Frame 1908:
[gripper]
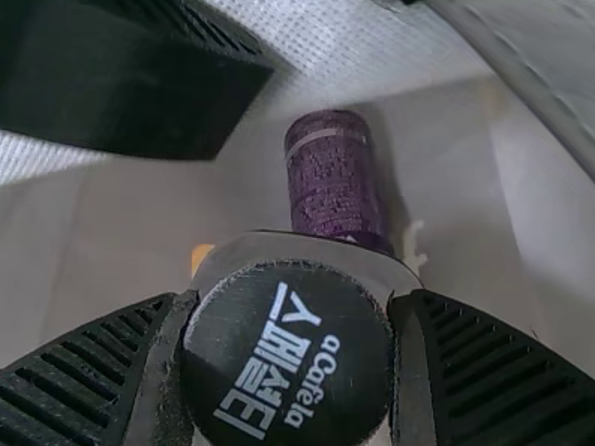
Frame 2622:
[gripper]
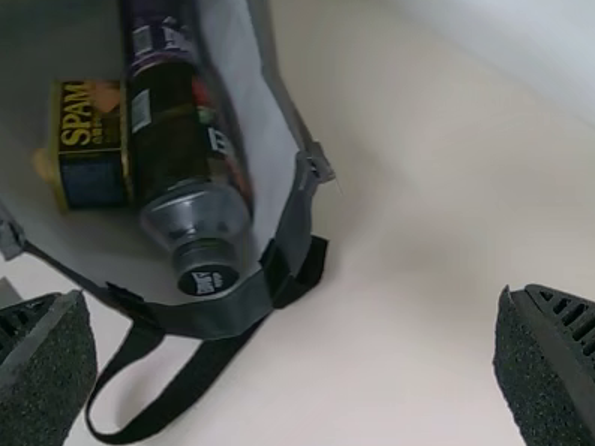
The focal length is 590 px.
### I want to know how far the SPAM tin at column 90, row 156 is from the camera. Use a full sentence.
The range from the camera to the SPAM tin at column 90, row 156 is 40.3 centimeters.

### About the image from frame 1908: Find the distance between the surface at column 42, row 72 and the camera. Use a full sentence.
From the lens, the surface at column 42, row 72 is about 8.3 centimeters away.

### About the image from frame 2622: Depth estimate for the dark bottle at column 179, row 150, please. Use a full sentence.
The scene depth at the dark bottle at column 179, row 150 is 38.1 centimeters.

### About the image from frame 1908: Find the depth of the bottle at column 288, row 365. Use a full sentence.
The scene depth at the bottle at column 288, row 365 is 10.0 centimeters.

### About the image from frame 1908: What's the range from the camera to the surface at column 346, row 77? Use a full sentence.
The scene depth at the surface at column 346, row 77 is 11.8 centimeters.

